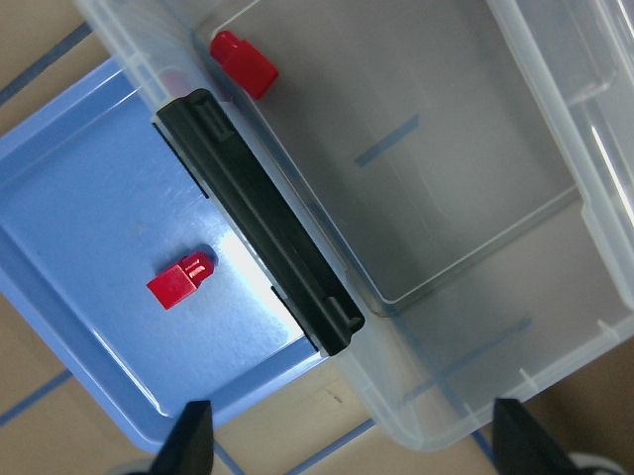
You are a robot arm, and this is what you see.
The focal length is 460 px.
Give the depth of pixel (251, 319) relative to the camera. Roughly 18.2 inches.
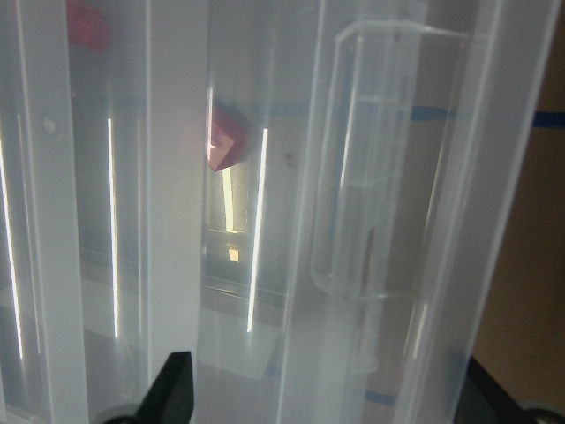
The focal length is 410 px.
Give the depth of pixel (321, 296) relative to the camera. Roughly 10.7 inches.
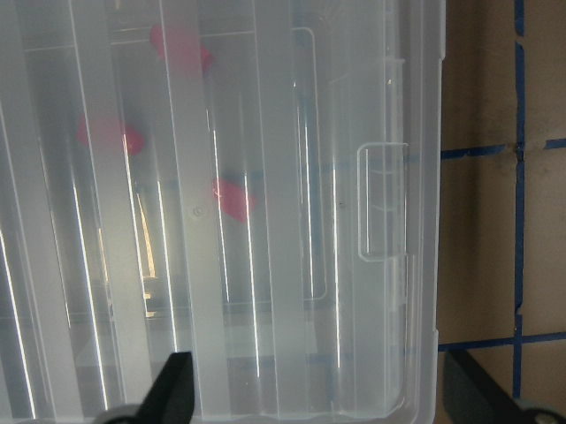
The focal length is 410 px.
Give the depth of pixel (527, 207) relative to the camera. Roughly 18.8 inches.
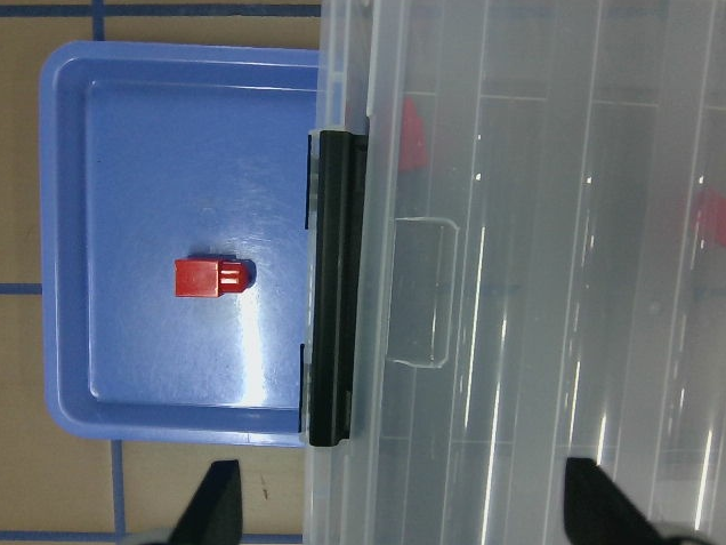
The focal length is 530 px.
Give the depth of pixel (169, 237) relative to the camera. Roughly 18.3 inches.
